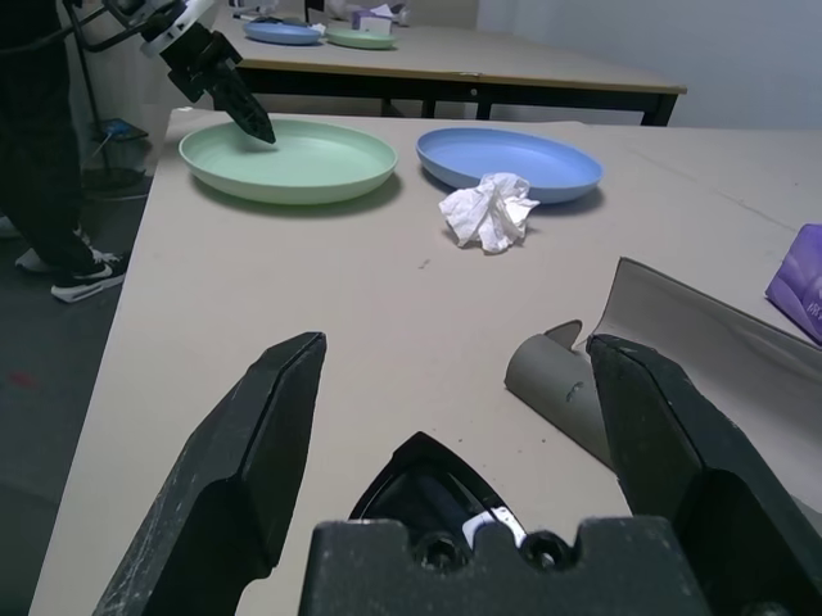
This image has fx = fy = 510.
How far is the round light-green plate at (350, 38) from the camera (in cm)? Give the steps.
Real size ≈ 16.0 cm
Edges: (326, 35), (393, 44)
Apparent size = √((393 − 326)² + (44 − 35)²) = 68 px
Depth = focal length × real size / apparent size = 510 × 16.0 / 68 = 120.0 cm
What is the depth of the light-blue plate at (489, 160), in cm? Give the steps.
Real size ≈ 18.4 cm
Edges: (416, 148), (598, 180)
Apparent size = √((598 − 416)² + (180 − 148)²) = 185 px
Depth = focal length × real size / apparent size = 510 × 18.4 / 185 = 50.7 cm
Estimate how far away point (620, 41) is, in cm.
181.1
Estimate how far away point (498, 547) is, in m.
0.059
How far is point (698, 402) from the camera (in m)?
0.089
